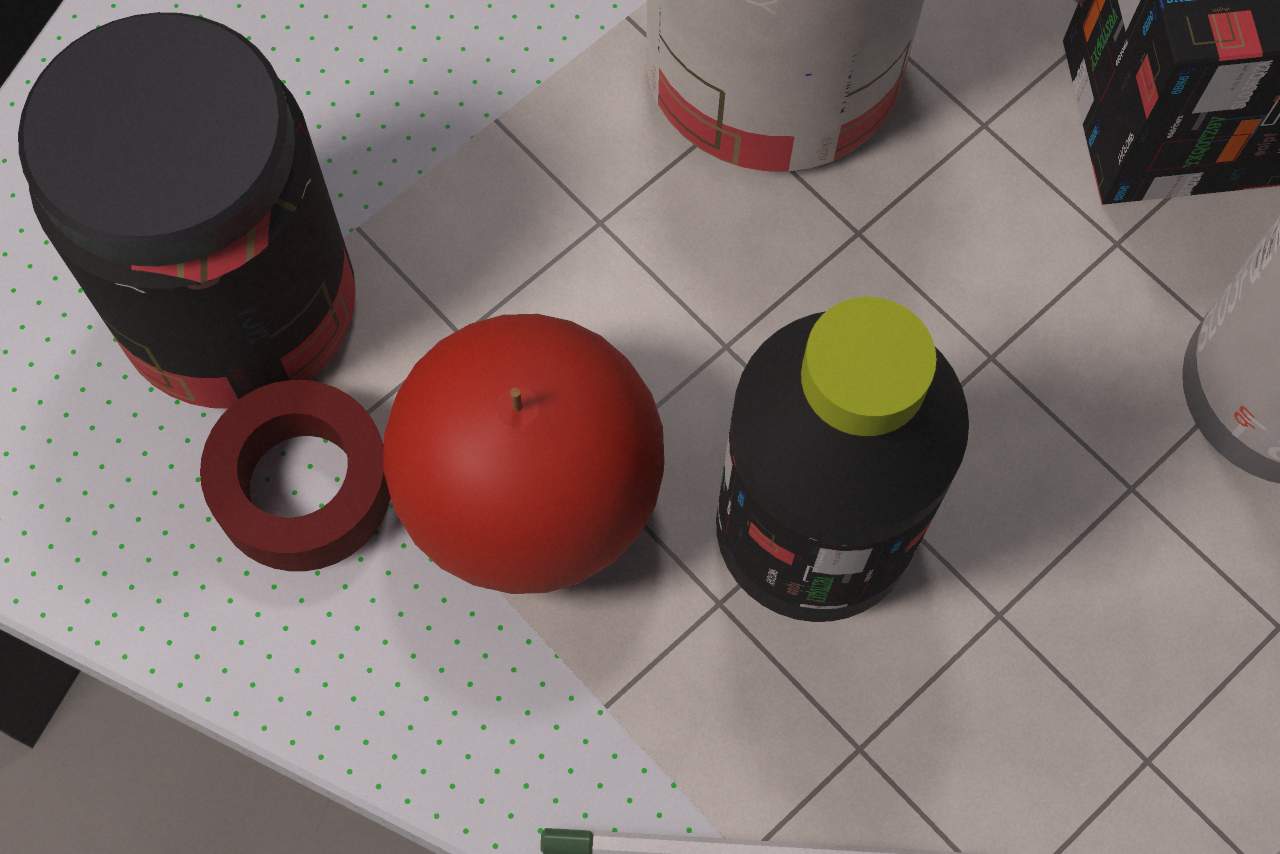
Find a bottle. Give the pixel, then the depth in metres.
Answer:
[838, 458], 0.429 metres

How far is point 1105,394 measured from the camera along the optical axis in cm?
55.1

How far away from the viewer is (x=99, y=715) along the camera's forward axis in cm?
133.9

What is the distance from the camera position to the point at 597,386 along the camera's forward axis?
1.569 feet

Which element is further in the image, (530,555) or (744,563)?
(744,563)

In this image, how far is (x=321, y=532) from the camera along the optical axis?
51.3 cm

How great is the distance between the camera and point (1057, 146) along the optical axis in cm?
58.1

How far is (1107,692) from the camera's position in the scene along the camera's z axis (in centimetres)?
51.8

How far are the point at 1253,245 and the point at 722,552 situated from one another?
19.9 cm

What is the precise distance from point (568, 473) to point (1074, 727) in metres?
0.17

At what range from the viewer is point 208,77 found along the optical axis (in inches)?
18.12

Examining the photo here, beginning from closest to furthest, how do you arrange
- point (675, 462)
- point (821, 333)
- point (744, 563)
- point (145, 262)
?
point (821, 333), point (145, 262), point (744, 563), point (675, 462)

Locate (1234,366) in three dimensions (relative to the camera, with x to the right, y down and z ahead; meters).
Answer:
(0.169, -0.017, 0.511)

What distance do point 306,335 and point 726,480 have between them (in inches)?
5.20

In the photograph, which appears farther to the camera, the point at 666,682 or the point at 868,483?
the point at 666,682

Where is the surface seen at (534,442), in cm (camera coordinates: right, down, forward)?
(-2.7, 0.4, 46.8)

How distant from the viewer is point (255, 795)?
1319 mm

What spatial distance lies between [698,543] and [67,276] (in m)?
0.21

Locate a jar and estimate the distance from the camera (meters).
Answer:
[189,205], 0.447 meters
